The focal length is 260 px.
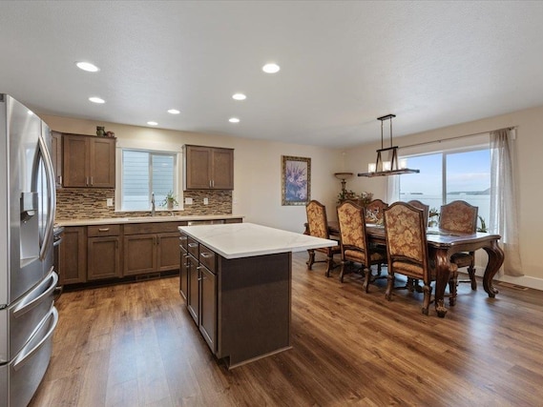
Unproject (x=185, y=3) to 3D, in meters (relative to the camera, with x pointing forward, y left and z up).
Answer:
(1.63, 0.54, 1.24)

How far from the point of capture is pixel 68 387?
170 cm

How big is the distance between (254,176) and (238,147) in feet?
2.30

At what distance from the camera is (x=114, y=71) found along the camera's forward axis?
2.49m

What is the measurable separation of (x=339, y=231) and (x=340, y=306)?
1.28 m

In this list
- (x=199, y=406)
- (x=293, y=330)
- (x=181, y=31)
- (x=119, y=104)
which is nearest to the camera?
(x=199, y=406)

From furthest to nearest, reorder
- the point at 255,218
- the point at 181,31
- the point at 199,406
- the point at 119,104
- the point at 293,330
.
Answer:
the point at 255,218 → the point at 119,104 → the point at 293,330 → the point at 181,31 → the point at 199,406

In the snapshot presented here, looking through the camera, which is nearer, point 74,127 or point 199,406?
point 199,406

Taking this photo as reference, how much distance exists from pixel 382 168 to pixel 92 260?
4514 mm

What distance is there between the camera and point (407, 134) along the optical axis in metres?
5.26

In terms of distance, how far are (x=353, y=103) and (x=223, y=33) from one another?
6.76 ft

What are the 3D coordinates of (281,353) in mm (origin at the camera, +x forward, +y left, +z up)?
(2099, -74, -1193)

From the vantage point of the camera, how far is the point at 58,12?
1694mm

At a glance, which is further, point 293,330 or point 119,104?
point 119,104

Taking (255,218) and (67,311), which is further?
(255,218)

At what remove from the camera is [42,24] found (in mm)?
1809

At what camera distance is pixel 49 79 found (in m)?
2.67

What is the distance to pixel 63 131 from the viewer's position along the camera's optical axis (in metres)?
3.92

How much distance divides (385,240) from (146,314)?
295 cm

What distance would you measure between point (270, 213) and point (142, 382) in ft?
14.1

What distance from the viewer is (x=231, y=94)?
3.13m

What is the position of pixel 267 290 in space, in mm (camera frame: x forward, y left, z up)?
(2039, 32, -673)

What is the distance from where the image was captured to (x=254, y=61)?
2.35 m
